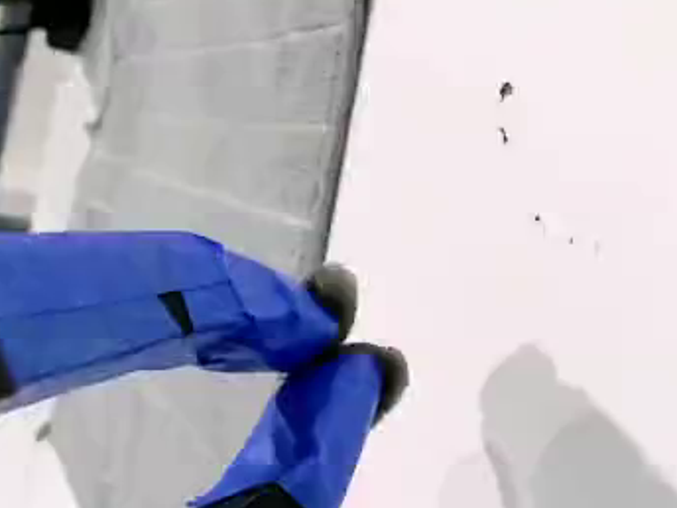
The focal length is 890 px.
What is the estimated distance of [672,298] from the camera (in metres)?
0.130

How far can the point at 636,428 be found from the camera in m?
0.133

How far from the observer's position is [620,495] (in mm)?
134

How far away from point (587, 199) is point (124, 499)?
0.283 meters

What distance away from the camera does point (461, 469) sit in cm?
17.4

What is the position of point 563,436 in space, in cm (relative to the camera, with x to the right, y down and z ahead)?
(3.8, 3.1, 14.7)

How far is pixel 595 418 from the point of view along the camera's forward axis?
14.1cm

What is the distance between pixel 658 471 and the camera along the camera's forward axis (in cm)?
12.8

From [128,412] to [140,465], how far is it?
0.107 feet

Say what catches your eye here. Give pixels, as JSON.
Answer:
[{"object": "towel", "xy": [227, 42]}]

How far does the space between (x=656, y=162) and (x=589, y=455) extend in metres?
0.049

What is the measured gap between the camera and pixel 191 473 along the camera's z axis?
0.309 metres

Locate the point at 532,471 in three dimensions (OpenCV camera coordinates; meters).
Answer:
(0.034, 0.039, 0.155)

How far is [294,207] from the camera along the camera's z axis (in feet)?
0.851
